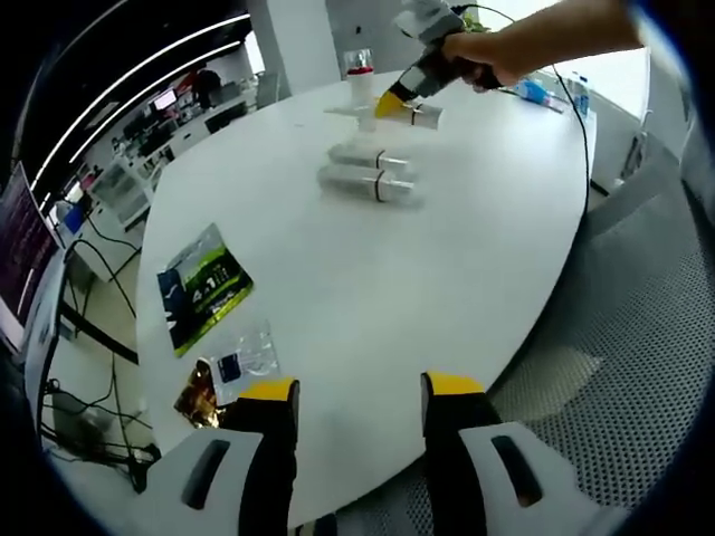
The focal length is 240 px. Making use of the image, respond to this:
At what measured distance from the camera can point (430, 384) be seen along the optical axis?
8.7 centimetres

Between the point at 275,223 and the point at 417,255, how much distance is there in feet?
0.542

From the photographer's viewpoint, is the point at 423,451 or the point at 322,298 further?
the point at 322,298

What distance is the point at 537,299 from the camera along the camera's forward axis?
0.157 meters

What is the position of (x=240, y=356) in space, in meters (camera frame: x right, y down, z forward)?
(-0.099, 0.073, 0.167)

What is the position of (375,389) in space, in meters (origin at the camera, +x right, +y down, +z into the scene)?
(0.010, 0.081, 0.143)

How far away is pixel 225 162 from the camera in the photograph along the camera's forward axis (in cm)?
44.8

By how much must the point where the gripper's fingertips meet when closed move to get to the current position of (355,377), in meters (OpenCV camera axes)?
(-0.001, 0.024, 0.025)

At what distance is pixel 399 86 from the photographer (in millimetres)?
219

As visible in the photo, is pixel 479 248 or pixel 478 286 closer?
pixel 478 286

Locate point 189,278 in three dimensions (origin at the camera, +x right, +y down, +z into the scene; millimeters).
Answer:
(-204, 13, 227)

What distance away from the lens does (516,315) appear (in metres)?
0.155

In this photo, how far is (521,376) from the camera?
127mm

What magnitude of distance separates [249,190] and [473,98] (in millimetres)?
693

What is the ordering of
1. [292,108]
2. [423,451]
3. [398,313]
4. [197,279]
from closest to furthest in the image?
[423,451] < [398,313] < [197,279] < [292,108]

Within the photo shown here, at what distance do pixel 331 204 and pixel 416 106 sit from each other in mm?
176

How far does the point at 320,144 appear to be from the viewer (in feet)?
1.270

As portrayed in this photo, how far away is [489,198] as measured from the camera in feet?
0.781

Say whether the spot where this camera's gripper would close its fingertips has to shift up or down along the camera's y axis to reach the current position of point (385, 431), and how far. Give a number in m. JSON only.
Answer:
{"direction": "down", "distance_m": 0.054}

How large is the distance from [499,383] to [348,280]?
14.5 cm

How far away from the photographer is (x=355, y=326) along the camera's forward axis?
0.173 metres

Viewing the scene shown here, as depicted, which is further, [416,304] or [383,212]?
[383,212]

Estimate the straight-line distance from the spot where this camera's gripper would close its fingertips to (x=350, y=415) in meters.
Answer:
0.048

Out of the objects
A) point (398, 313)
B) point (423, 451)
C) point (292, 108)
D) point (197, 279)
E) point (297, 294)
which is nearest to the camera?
point (423, 451)

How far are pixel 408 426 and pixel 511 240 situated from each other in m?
0.188

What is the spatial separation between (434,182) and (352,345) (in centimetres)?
21.2

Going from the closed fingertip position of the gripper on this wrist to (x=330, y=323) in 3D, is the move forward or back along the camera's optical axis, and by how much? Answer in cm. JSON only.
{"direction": "forward", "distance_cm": 5.3}
